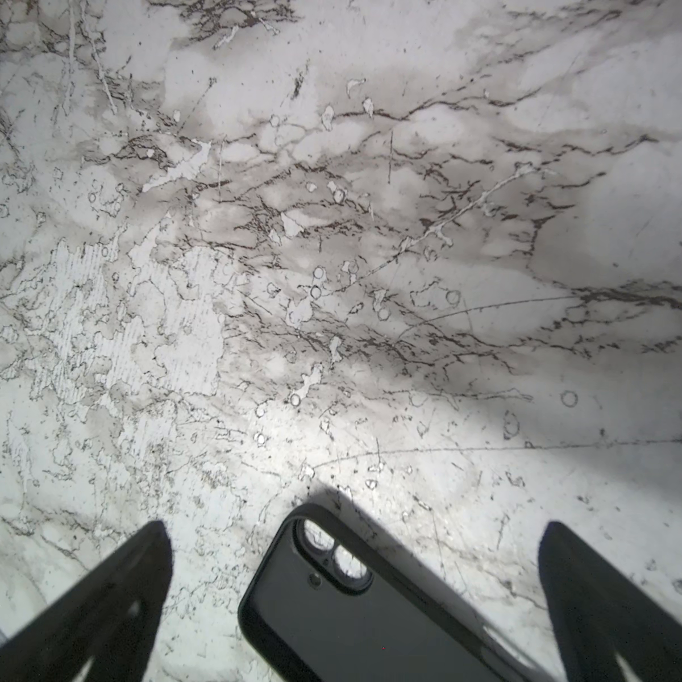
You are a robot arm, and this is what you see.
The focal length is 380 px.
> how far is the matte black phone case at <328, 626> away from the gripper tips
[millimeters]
107
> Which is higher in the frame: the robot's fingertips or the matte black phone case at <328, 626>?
the robot's fingertips
